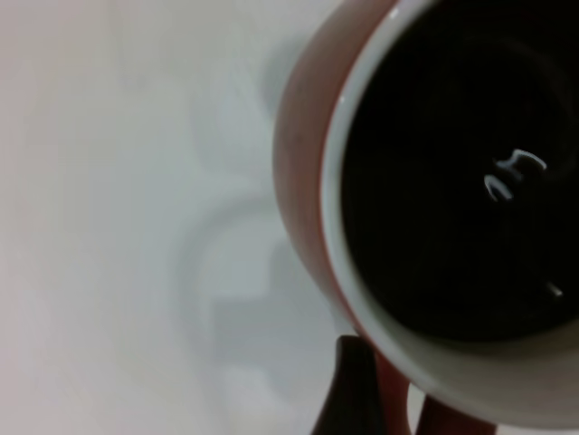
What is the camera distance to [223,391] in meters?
0.197

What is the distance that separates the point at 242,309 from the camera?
0.627 feet

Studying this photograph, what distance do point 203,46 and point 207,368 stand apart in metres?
0.109

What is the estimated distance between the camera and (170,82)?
175mm

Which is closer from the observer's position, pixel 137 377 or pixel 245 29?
pixel 245 29

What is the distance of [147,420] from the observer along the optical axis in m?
0.199

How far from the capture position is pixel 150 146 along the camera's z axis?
0.586 feet

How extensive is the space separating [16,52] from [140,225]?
0.213ft

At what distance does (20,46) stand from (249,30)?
0.071 meters

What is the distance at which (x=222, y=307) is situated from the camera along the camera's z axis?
191mm

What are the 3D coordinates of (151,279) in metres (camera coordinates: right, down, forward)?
(-0.045, 0.020, 0.188)

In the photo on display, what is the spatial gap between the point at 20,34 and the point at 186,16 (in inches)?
2.02

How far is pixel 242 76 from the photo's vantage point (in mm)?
175

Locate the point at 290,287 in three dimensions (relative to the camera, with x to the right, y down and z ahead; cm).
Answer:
(0.2, 2.3, 19.0)

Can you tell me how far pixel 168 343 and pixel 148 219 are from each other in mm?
45

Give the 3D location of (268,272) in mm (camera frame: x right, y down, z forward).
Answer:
(-6, 17, 188)

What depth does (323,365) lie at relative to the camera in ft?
0.644

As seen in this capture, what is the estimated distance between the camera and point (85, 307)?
18.9 cm

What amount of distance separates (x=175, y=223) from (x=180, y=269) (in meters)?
0.016

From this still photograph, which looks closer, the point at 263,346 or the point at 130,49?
the point at 130,49

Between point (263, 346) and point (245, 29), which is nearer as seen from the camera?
point (245, 29)
